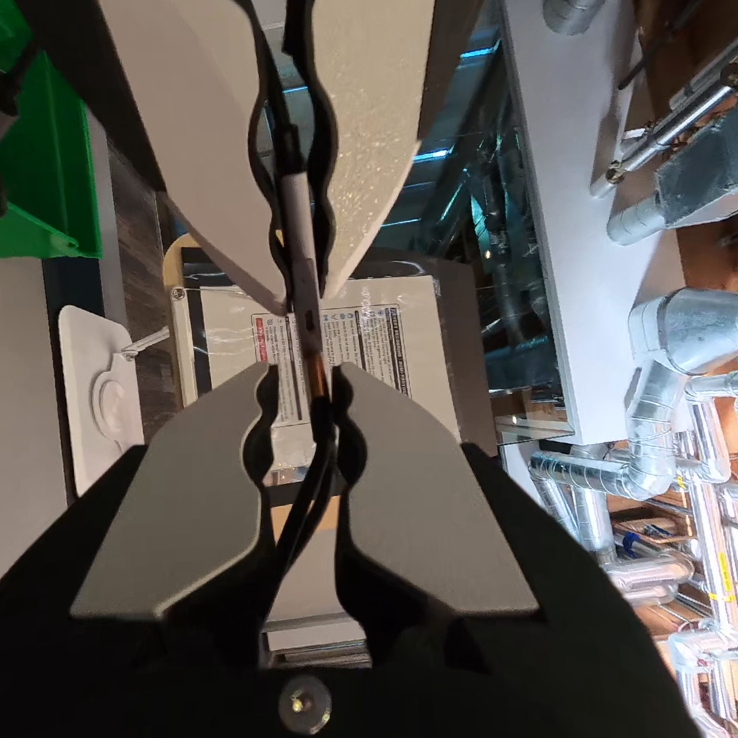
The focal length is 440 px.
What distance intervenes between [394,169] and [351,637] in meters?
4.50

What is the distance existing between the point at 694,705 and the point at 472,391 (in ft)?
9.78

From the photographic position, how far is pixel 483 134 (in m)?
4.46

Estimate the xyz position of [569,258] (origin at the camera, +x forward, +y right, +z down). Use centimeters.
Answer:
(297.0, 118.9, -66.3)

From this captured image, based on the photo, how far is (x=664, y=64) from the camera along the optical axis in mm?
3130

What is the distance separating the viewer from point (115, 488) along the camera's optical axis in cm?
7.7

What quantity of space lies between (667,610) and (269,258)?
393.0 cm

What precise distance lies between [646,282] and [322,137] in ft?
10.95

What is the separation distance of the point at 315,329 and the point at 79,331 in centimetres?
45.3

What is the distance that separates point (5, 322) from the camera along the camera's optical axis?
0.36m

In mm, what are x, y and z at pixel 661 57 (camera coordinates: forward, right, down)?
(3144, 1754, -1907)

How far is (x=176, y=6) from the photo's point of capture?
80 millimetres

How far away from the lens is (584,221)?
9.831ft

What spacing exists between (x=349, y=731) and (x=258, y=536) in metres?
0.03

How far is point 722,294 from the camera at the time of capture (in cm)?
244.7

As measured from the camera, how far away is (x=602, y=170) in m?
3.04

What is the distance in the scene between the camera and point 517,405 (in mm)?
5029

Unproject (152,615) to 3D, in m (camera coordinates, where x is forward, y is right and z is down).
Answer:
(0.057, -0.031, 0.035)
